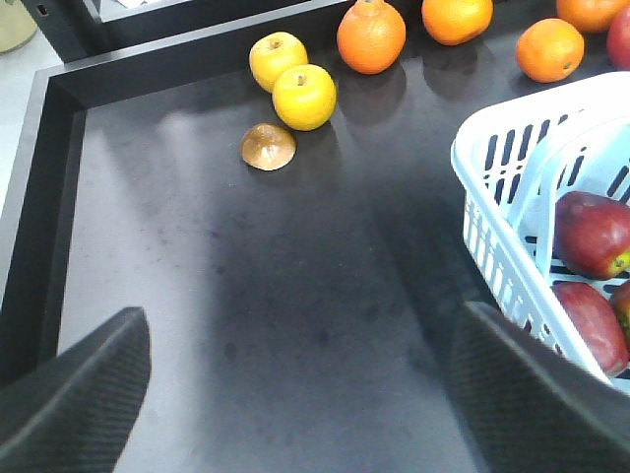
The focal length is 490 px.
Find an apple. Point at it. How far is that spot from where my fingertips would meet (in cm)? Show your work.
Where the fingertips would meet: at (305, 338), depth ~ 12.0 cm
Apple: at (592, 238), depth ~ 43.0 cm
Forward = object depth - fingertip depth = 43.0 - 12.0 = 31.0 cm
Right of the fingertips ~ 25.1 cm
Down from the fingertips ~ -1.0 cm
Total distance = sqrt(forward**2 + right**2 + down**2) = sqrt(31.0**2 + 25.1**2 + (-1.0)**2) = 39.9 cm
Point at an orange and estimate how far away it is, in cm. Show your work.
Location: (370, 32)
Edge pixels: (342, 17), (398, 55)
Size in pixels = sqrt((398 - 342)**2 + (55 - 17)**2) = 68 px
True size ~ 8.9 cm
Distance from the camera = focal length * true size / size in pixels = 490 * 8.9 / 68 = 64.1 cm
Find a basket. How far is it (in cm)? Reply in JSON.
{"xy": [554, 137], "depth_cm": 28.8}
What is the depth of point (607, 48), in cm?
59.9
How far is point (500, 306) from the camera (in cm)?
45.9
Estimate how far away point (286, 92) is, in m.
0.606
